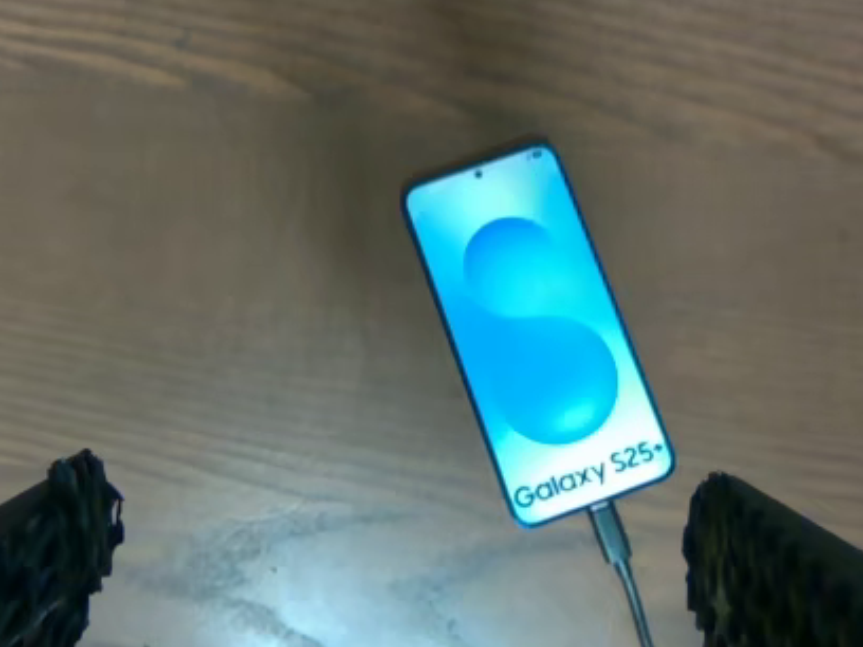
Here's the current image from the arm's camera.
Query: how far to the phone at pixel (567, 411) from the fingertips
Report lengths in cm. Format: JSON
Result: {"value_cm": 21.4}
